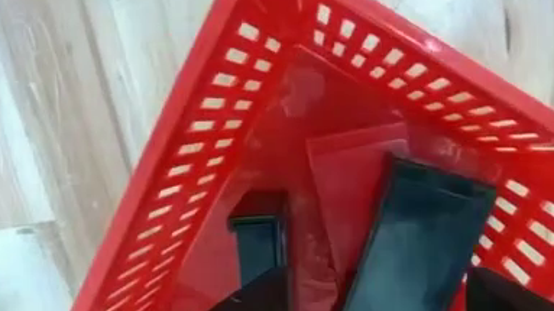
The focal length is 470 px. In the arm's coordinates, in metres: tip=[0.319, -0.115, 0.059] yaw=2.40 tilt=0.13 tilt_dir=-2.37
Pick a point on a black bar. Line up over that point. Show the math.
Black bar: pixel (414, 256)
Spot straight below the gripper: (367, 239)
Gap right in the picture ≈ 0.015 m
Gap up in the picture ≈ -0.006 m
Picture right, in the arm's axes = (cos(yaw), sin(yaw)) = (cos(2.40), sin(2.40)) = (-0.737, 0.675)
Picture up, in the arm's axes = (-sin(yaw), cos(yaw)) = (-0.675, -0.737)
Move = gap right × picture right + gap up × picture up = 0.015 × (-0.737, 0.675) + (-0.006) × (-0.675, -0.737) = (-0.007, 0.015) m
Goal = tip + move = (0.319, -0.115) + (-0.007, 0.015) = (0.312, -0.100) m
Length of the move = √((-0.007)² + 0.015²) = 0.017 m
Lined up already (within 0.02 m)? 0.017 < 0.02, so yes
